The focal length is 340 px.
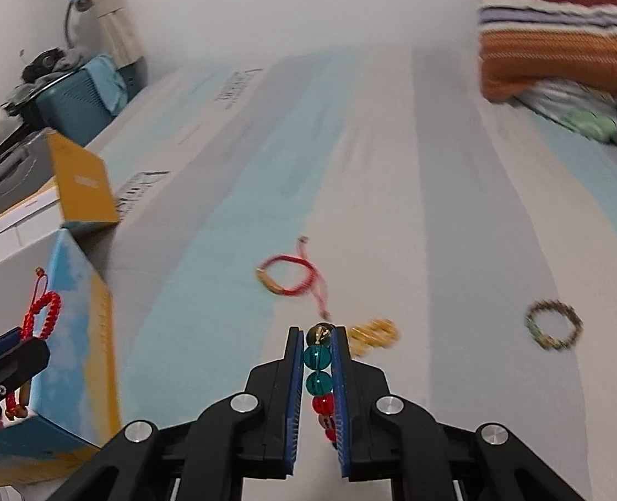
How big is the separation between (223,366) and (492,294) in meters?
0.275

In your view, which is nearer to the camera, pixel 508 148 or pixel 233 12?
pixel 508 148

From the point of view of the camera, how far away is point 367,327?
302mm

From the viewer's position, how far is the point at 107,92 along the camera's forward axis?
102.9 centimetres

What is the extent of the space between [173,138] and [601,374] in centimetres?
92.7

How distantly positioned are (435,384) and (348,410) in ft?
0.715

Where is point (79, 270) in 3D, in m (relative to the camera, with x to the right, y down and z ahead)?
(-0.257, 0.021, 0.317)

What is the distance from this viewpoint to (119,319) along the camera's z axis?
36.1cm

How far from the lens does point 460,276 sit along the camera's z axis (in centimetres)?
33.2

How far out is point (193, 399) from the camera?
0.913 ft

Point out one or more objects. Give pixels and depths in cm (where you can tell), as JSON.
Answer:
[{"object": "brown bead bracelet", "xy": [554, 325]}, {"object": "yellow bead bracelet", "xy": [375, 335]}, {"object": "coloured bead bracelet", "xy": [318, 376]}, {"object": "striped bed", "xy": [477, 227], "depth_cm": 38.3}]

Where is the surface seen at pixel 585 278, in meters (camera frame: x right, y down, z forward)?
(0.316, 0.031, 0.292)

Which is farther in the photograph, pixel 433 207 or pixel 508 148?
pixel 508 148

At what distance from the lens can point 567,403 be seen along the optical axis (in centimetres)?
20.8

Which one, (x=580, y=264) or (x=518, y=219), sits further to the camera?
(x=518, y=219)

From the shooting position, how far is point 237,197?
51.2cm

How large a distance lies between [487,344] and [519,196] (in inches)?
10.37

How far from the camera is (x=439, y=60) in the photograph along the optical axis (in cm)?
86.2
